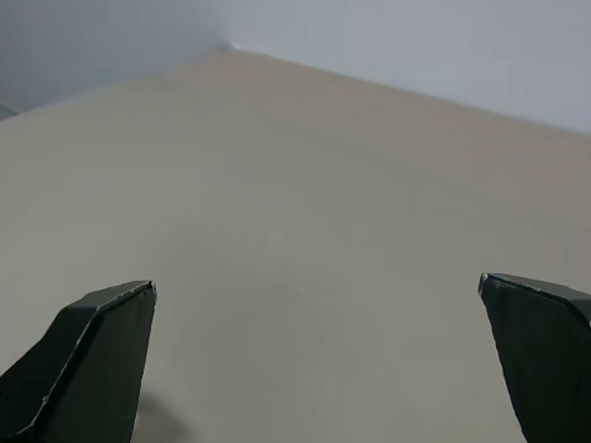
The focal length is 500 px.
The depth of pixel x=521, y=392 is 0.088 m.
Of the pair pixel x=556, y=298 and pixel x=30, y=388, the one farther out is pixel x=556, y=298.
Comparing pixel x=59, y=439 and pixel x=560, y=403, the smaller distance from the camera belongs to pixel x=59, y=439.
